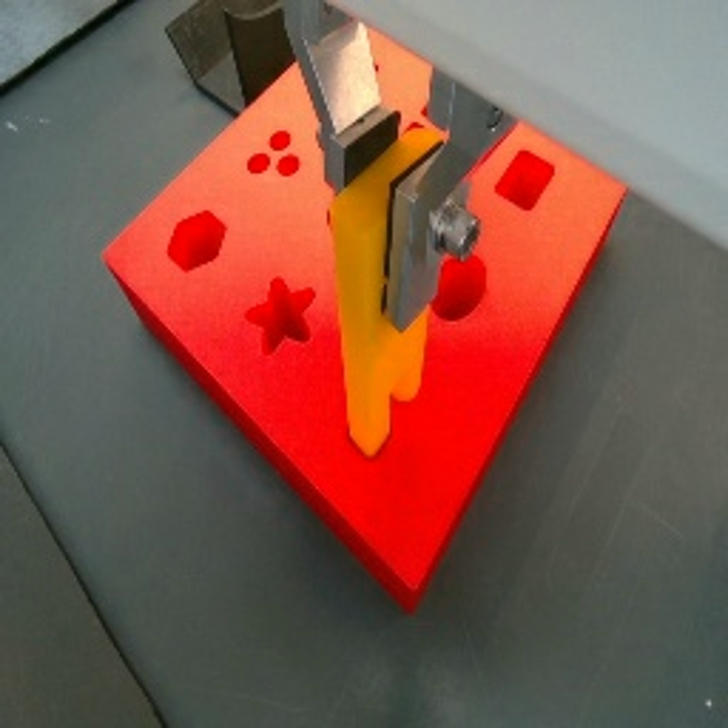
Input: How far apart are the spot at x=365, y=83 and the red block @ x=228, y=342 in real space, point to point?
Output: ~140 mm
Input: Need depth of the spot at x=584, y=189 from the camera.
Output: Its depth is about 259 mm.
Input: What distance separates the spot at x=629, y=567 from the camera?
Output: 226 mm from the camera.
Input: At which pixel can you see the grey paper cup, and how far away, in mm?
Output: There isn't a grey paper cup in this view.
